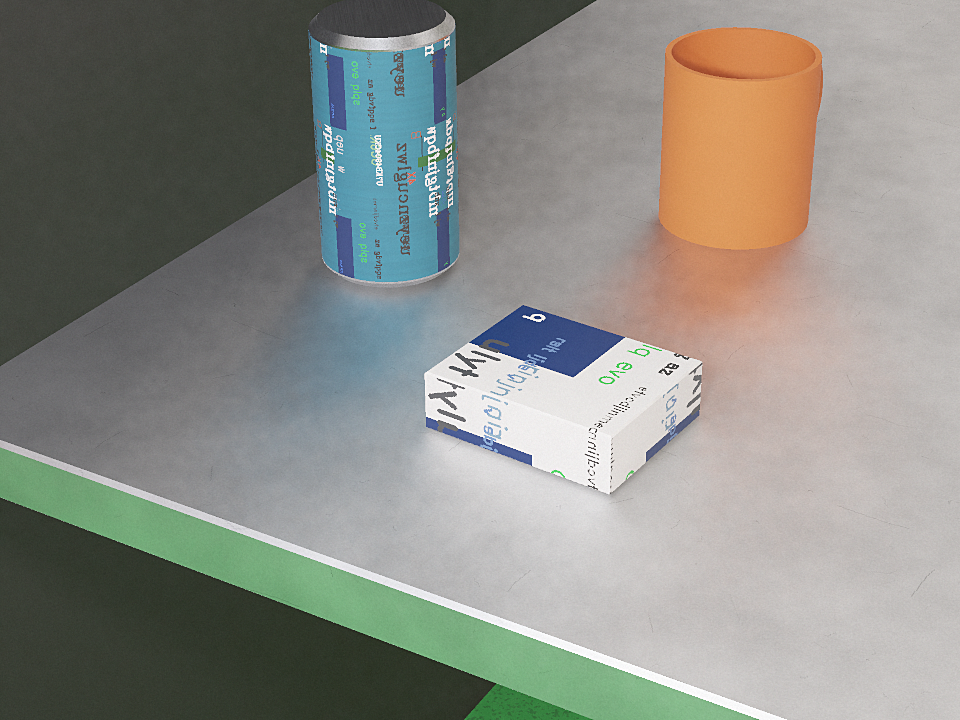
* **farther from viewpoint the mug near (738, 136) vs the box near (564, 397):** The mug.
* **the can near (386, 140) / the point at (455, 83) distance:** 4.4 cm.
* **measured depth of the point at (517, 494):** 69.9 cm.
